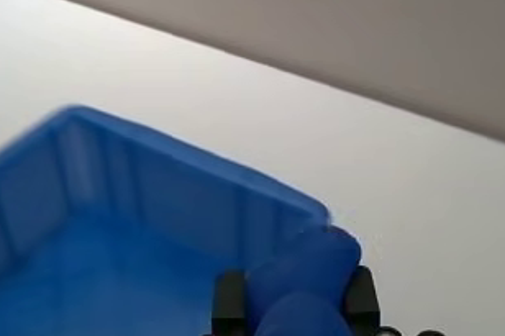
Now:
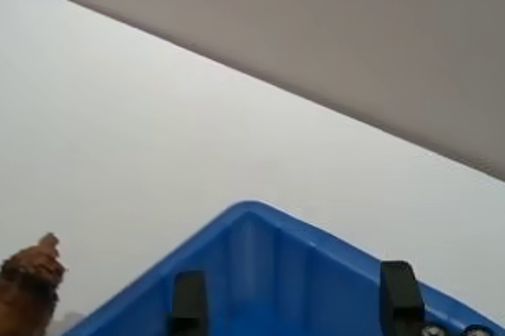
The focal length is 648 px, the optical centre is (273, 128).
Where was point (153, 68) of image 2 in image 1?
[8, 10]
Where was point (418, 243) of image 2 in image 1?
[250, 143]
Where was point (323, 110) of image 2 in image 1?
[172, 38]
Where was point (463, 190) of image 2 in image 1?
[295, 98]
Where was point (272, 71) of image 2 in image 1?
[125, 6]
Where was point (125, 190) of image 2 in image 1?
out of view
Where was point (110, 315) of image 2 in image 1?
out of view
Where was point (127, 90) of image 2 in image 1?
out of view
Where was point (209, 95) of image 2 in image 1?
[62, 32]
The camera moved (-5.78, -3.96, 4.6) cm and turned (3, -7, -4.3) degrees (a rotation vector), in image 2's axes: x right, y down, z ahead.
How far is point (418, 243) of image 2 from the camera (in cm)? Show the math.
In image 1: (250, 143)
Lens distortion: small
With the camera's turn undone = (250, 143) rotated by (-3, 7, 4.3) degrees = (327, 178)
Shift in x = 327 - 418 = -91 px
Pixels from centre = 327 - 273 = 54 px
Depth = (focal length * move right - pixels from centre * move ahead) / shift = (648 * (-5.78) - 54 * 4.6) / (-91) = (-3745.44 - 248.4) / (-91) = -3993.84 / (-91) = 43.9 cm
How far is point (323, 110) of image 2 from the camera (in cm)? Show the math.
In image 1: (172, 38)
Lens distortion: small
With the camera's turn undone = (172, 38) rotated by (-3, 7, 4.3) degrees = (258, 69)
Shift in x = 258 - 323 = -65 px
Pixels from centre = 258 - 273 = -15 px
Depth = (focal length * move right - pixels from centre * move ahead) / shift = (648 * (-5.78) - (-15) * 4.6) / (-65) = (-3745.44 - (-69)) / (-65) = -3676.44 / (-65) = 56.6 cm
